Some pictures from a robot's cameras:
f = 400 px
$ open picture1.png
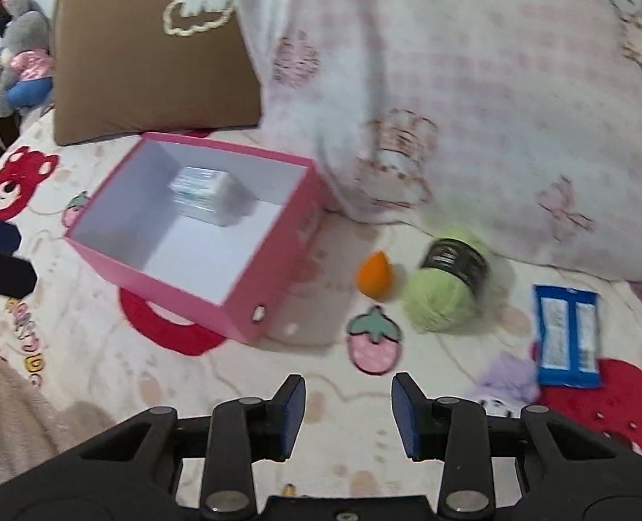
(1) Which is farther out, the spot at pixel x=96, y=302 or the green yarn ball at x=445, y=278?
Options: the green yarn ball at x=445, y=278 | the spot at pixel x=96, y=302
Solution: the spot at pixel x=96, y=302
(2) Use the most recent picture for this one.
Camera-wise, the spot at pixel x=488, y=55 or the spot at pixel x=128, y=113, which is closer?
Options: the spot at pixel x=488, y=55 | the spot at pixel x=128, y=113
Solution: the spot at pixel x=488, y=55
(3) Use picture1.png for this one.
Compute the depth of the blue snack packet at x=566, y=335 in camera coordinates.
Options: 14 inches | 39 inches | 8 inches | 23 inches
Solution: 14 inches
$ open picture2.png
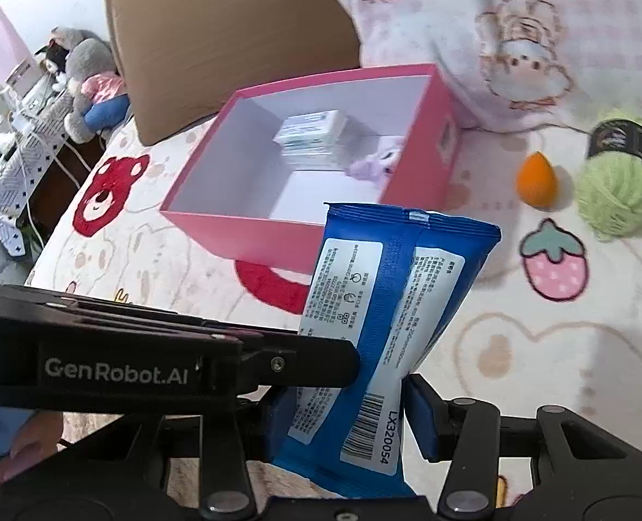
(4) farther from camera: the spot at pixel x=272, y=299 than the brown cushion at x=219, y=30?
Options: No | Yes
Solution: No
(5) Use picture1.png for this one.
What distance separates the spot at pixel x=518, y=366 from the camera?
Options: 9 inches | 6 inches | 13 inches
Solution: 13 inches
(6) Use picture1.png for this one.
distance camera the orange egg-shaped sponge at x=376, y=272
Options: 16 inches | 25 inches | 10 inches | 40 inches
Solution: 16 inches
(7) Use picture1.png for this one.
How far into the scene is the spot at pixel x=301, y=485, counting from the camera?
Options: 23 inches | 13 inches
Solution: 13 inches
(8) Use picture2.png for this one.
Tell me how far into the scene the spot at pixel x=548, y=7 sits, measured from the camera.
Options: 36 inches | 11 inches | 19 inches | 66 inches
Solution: 11 inches
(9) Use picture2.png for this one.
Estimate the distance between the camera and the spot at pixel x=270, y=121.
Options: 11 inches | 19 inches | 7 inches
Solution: 19 inches
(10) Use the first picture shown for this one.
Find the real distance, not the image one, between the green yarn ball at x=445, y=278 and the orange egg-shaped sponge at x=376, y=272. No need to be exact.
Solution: 3 inches
